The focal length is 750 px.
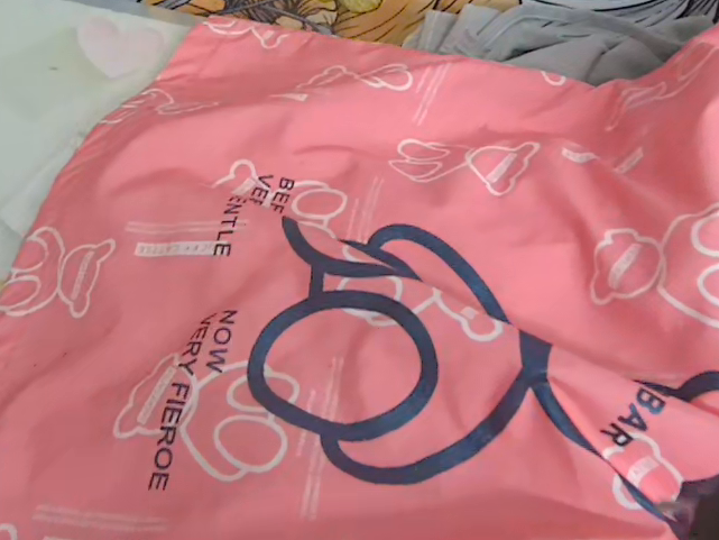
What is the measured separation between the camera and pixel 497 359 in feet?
0.82

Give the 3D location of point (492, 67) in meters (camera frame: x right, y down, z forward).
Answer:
(0.069, -0.099, 0.382)

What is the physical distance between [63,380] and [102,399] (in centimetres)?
2.2

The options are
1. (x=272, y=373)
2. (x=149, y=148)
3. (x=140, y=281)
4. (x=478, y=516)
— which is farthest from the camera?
(x=149, y=148)

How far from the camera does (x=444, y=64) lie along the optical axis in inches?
14.85

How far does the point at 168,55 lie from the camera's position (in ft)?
1.49

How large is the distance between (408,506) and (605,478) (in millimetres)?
58

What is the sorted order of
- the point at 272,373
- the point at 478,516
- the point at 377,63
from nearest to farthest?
the point at 478,516, the point at 272,373, the point at 377,63

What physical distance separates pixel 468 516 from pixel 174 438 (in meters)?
0.10

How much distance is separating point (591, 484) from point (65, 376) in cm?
19.3

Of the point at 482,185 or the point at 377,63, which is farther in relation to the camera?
the point at 377,63

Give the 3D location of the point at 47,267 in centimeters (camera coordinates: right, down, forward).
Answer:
(-13.8, -0.3, 33.6)

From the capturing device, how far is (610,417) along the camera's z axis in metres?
0.24

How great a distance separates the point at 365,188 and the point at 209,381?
0.323 ft

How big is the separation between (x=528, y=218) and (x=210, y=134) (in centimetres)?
14.8

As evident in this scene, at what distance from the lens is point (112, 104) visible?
16.59 inches

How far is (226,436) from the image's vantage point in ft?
0.87

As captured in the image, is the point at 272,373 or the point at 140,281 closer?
the point at 272,373

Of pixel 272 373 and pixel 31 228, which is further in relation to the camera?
pixel 31 228

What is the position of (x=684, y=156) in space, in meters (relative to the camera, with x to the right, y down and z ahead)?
(0.119, -0.040, 0.279)

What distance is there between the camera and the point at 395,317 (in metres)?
0.27

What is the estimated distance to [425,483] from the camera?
252 mm

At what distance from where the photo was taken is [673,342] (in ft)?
0.87
